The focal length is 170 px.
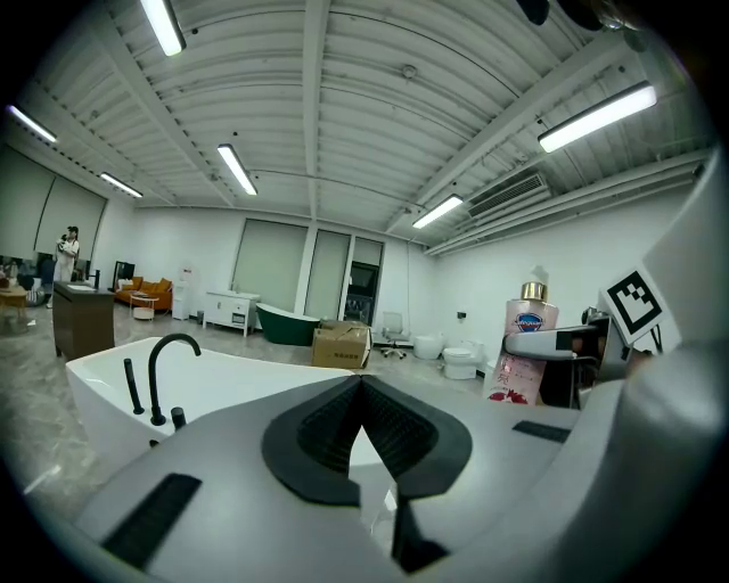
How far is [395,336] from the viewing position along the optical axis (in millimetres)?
3397

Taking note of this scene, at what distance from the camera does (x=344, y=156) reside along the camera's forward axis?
1.917 m

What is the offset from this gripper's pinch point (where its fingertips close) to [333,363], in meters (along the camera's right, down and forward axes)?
(-0.390, 0.924, 2.235)

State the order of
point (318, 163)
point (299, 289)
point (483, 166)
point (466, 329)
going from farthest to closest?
point (299, 289) → point (466, 329) → point (318, 163) → point (483, 166)

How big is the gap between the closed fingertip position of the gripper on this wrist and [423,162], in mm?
2552

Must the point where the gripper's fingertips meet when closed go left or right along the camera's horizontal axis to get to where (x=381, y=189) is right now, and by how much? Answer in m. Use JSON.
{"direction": "right", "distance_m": 0.338}

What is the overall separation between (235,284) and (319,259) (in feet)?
6.538

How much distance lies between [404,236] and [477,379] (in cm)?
338.3

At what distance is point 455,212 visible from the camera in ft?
8.933

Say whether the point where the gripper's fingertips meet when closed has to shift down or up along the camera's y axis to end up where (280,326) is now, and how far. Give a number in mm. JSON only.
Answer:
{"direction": "down", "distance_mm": 502}

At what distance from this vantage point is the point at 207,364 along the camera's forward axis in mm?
725

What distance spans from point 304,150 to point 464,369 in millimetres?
4033

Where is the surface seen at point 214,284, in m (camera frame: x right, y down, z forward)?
(-3.240, -0.256, 3.174)

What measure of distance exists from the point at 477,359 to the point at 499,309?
0.938 meters

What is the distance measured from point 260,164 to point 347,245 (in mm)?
2448

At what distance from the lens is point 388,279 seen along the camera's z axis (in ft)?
13.418

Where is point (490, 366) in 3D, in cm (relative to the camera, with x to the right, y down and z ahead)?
(173.6, 94.3, 187.8)

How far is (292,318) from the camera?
297.2 centimetres

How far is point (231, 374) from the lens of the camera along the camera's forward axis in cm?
72.6

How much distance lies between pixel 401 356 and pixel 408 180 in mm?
3134

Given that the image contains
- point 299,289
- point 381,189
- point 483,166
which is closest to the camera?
point 483,166

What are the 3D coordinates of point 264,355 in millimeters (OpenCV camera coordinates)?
(-1430, 910, 2325)

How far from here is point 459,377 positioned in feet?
8.010

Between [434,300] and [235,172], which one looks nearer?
[235,172]

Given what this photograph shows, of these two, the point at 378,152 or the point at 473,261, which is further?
the point at 473,261

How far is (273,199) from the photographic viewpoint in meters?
3.154

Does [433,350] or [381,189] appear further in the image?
[433,350]
